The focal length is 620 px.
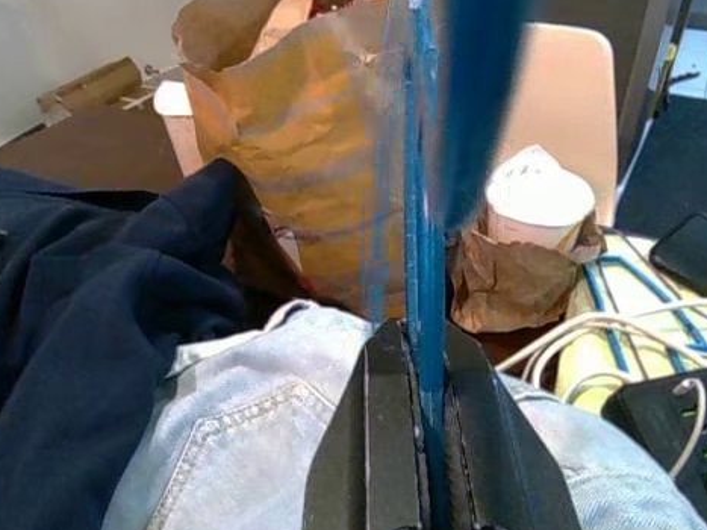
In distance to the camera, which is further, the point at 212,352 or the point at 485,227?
the point at 485,227

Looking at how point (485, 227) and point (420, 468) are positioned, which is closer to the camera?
point (420, 468)

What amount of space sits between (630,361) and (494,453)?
421mm

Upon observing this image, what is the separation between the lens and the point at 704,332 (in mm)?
473

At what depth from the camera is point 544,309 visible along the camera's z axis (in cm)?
49.6

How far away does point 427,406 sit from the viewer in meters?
0.08

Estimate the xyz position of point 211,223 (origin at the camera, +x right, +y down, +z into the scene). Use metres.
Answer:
(-0.097, -0.029, 0.424)

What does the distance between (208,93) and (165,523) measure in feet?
0.97

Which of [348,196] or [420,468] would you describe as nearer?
[420,468]

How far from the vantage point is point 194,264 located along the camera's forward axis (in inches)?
15.97

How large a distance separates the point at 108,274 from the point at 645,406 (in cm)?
30.0

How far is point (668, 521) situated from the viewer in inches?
6.40

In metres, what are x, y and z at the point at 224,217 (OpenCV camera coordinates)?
(-0.090, -0.034, 0.436)

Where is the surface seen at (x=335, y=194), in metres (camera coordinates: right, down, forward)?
(-0.013, -0.051, 0.446)

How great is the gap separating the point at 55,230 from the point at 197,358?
0.16 metres

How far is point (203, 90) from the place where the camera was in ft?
1.36

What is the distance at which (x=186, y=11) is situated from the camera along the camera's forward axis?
1.490 feet

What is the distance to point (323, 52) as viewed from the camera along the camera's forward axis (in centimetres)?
39.9

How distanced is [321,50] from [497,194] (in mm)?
165

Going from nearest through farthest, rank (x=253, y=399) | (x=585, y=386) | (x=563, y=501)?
(x=563, y=501)
(x=253, y=399)
(x=585, y=386)

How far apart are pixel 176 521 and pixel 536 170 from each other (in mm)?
392

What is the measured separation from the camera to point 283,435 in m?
0.21

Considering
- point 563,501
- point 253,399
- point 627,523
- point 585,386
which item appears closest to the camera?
point 563,501
